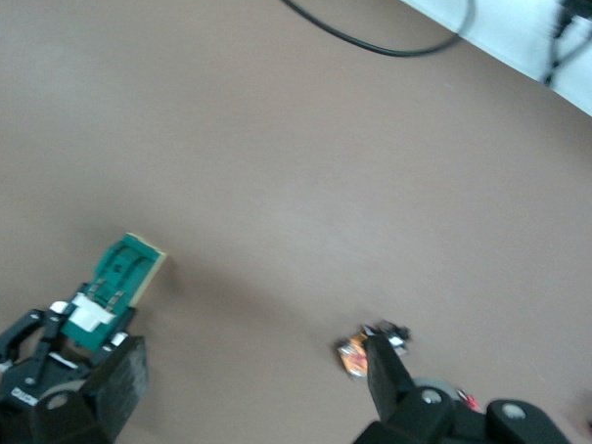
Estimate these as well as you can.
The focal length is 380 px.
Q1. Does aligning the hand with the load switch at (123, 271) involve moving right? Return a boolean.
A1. False

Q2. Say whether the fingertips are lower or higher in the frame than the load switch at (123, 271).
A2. Lower

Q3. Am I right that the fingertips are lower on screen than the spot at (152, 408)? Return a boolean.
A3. False

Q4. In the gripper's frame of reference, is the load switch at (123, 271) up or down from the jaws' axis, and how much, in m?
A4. Down 0.024 m

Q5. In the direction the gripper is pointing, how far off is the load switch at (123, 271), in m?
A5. About 0.207 m

